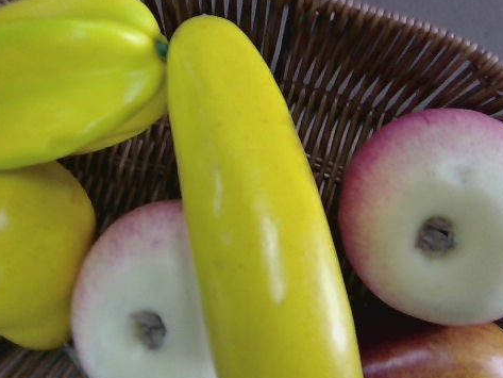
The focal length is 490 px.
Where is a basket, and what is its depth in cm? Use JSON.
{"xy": [355, 66], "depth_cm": 22.2}
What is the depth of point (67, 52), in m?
0.158
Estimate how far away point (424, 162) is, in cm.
16.9
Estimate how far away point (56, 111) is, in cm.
16.3
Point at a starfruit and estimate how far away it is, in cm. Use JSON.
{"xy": [55, 75], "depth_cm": 16.0}
